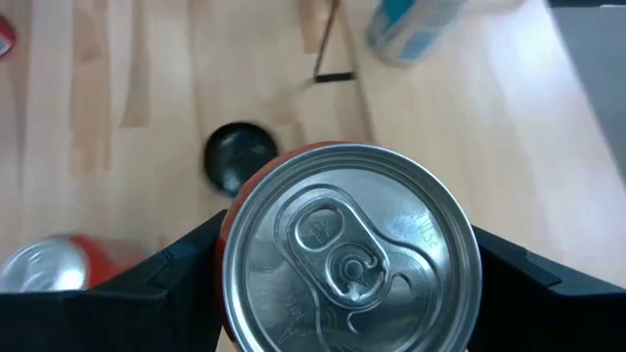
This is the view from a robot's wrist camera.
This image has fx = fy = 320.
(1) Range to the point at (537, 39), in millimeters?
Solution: 282
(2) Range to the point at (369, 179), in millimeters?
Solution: 68
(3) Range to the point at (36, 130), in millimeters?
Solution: 351
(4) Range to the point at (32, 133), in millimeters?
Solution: 350
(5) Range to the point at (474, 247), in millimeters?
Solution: 68
